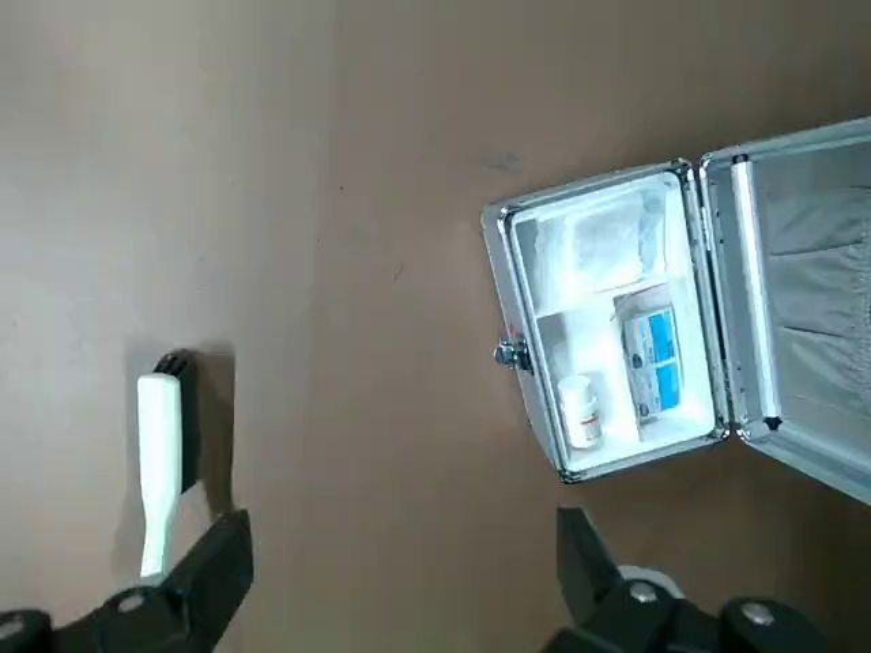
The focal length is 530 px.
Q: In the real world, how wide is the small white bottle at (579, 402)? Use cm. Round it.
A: 3 cm
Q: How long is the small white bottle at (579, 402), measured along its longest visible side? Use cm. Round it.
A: 7 cm
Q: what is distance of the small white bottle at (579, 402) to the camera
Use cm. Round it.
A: 46 cm
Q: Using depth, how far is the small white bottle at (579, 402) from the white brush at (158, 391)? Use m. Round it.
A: 0.39 m
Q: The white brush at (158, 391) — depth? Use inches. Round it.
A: 19 in
